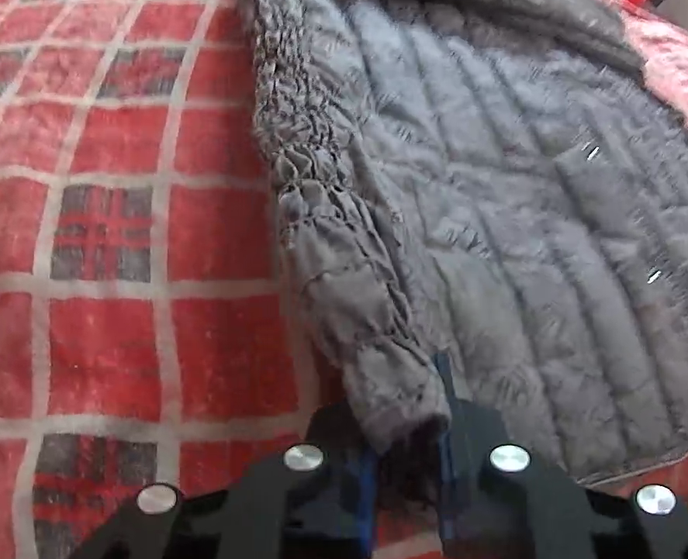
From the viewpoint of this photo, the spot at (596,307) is 20.1 centimetres away.
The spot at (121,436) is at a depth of 14.4 centimetres.
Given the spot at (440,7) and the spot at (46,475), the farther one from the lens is the spot at (440,7).
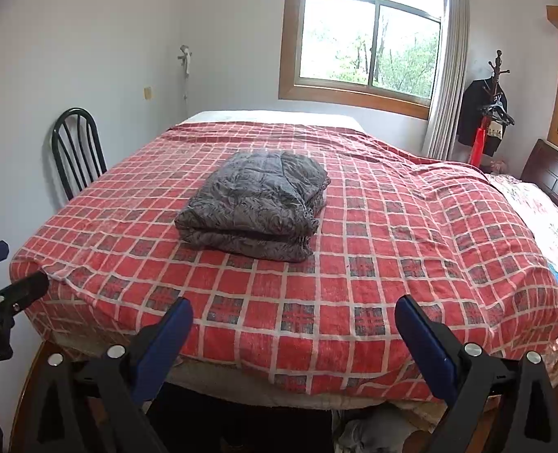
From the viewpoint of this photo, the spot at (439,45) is 157.1 centimetres away.
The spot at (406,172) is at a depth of 75.4 centimetres.
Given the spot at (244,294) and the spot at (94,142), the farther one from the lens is the spot at (94,142).
